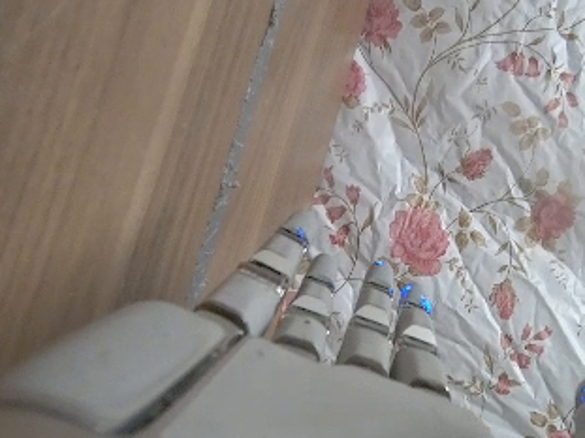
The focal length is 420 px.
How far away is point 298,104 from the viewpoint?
0.382 meters

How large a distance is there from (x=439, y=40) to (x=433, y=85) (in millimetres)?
53

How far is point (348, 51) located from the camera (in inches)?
20.48

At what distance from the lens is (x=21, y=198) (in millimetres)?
153

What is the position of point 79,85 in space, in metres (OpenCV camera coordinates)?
(-0.065, -0.038, 0.164)

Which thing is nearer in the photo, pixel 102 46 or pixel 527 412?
pixel 102 46

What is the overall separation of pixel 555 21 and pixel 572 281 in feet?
1.000

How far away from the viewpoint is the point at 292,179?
1.387 ft

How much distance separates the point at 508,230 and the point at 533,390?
7.44 inches

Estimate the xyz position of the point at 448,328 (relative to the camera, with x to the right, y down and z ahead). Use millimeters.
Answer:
(193, 124, 483)

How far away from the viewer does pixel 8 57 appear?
0.458 feet

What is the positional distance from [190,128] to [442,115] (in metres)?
0.384

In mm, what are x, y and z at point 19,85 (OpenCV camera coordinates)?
(-71, -33, 144)

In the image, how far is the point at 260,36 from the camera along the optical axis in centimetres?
28.2

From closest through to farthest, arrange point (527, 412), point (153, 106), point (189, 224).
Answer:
point (153, 106) → point (189, 224) → point (527, 412)

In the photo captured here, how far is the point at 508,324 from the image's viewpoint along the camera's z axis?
0.467 m

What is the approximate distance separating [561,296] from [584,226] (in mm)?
87

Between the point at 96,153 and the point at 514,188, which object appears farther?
the point at 514,188

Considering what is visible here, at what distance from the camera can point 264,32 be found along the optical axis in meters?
0.286

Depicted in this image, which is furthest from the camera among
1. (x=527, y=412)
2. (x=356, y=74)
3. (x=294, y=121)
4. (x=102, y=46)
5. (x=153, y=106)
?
(x=356, y=74)

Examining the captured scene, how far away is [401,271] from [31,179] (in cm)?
41.6

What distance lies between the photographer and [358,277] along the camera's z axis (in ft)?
1.703

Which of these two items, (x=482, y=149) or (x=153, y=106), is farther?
(x=482, y=149)
